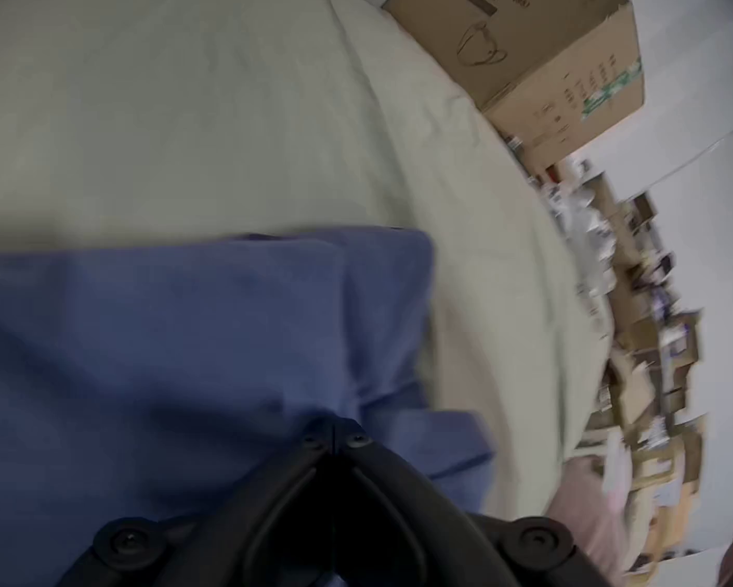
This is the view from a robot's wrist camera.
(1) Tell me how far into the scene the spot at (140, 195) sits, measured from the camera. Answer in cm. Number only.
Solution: 8
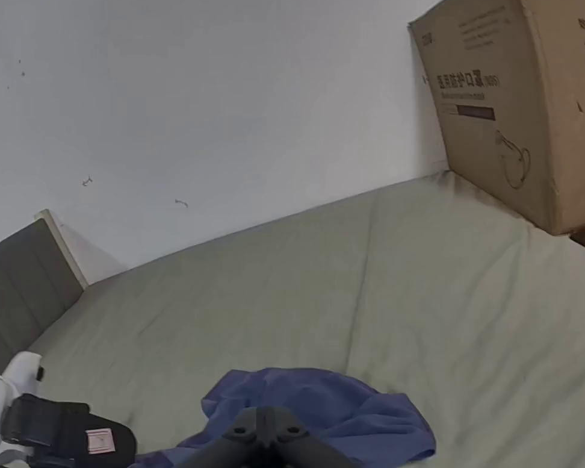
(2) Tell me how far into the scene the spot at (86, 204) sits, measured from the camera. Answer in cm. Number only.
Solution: 119
